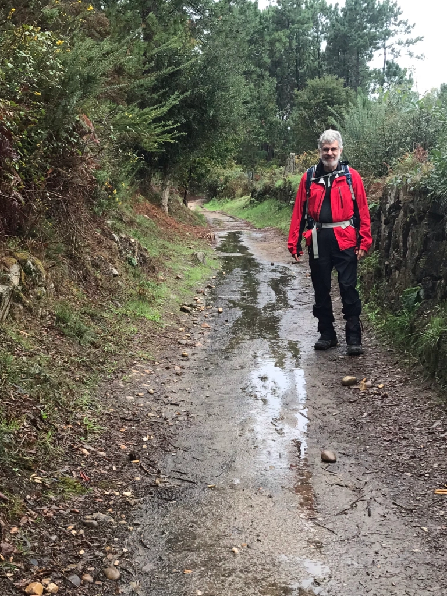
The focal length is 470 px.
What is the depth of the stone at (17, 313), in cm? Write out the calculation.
Edges: (16, 302), (16, 321)
Actual size ≈ 17.5 cm
Size in the image = 321 − 302 = 19 px
Distance = focal length × actual size / size in the image = 470 × 17.5 / 19 = 432.9 cm
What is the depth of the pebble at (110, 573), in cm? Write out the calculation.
Edges: (103, 573), (120, 573)
Actual size ≈ 8.8 cm
Size in the image = 120 − 103 = 17 px
Distance = focal length × actual size / size in the image = 470 × 8.8 / 17 = 243.3 cm
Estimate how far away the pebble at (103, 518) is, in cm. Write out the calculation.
Edges: (91, 515), (114, 521)
Actual size ≈ 13.9 cm
Size in the image = √((114 − 91)² + (521 − 515)²) = 24 px
Distance = focal length × actual size / size in the image = 470 × 13.9 / 24 = 272.2 cm
